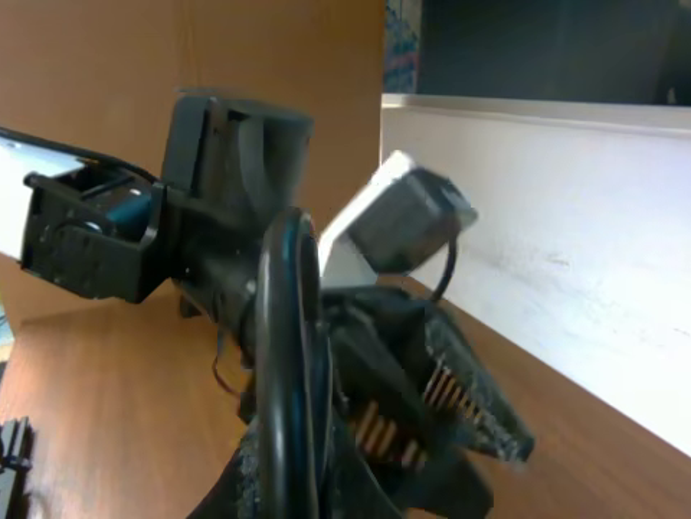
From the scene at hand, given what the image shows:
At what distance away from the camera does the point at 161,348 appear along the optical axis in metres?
0.80

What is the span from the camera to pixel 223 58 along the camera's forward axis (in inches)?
33.61

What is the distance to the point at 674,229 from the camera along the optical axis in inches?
22.47

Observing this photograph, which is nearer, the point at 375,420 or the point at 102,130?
the point at 375,420

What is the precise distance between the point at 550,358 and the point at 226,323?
663mm

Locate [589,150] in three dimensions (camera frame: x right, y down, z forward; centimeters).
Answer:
(32.3, -14.5, 64.9)

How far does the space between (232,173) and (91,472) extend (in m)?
0.50

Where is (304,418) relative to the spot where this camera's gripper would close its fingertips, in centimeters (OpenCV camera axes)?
(0.2, -1.2, -2.8)

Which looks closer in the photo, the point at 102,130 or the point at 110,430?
the point at 110,430

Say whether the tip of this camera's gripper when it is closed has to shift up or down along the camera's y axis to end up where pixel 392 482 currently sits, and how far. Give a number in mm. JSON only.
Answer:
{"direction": "down", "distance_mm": 47}

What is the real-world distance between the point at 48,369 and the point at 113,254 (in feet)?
2.12

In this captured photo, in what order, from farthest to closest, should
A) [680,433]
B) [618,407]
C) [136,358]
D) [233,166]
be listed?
[136,358]
[618,407]
[680,433]
[233,166]

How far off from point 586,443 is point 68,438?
0.67m

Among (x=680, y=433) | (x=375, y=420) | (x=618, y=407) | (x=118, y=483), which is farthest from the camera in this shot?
(x=618, y=407)

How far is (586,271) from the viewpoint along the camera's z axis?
68.1 cm

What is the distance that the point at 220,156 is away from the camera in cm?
22.8

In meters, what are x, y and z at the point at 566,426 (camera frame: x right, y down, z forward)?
(0.289, 0.219, 0.641)

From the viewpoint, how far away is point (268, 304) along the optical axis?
2.82 inches

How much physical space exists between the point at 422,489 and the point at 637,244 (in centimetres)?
56.4

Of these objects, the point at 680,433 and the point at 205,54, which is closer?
the point at 680,433

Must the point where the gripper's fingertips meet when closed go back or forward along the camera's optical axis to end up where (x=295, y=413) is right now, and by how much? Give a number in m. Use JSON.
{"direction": "back", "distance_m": 0.029}

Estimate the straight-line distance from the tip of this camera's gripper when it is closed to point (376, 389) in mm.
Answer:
81

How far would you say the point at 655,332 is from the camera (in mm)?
609

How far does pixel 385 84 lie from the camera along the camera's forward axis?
104.9 cm

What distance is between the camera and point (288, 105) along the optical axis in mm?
941

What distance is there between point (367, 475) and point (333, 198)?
1.01m

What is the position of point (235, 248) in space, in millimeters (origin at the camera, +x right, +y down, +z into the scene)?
(-58, -6, 241)
